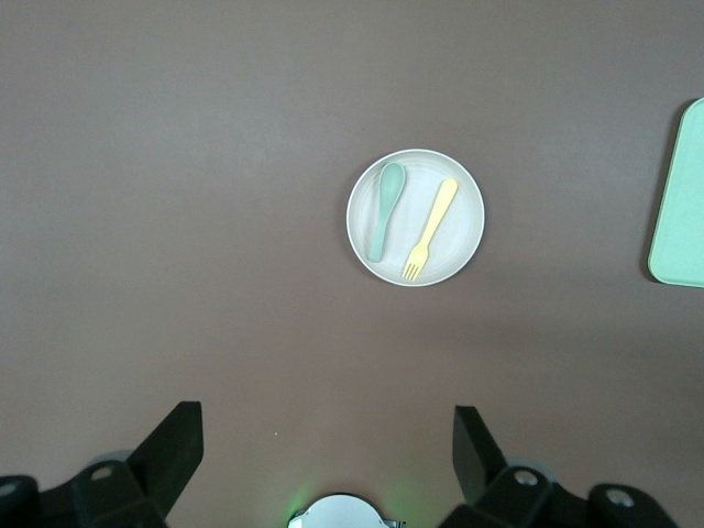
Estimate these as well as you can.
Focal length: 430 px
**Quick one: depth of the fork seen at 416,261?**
It's roughly 64.4 centimetres from the lens.

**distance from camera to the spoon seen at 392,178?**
Close to 62.2 centimetres.

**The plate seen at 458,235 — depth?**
Roughly 64.1 centimetres from the viewpoint.

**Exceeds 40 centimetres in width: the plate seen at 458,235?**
No

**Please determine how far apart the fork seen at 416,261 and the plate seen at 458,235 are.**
Close to 7.3 centimetres.

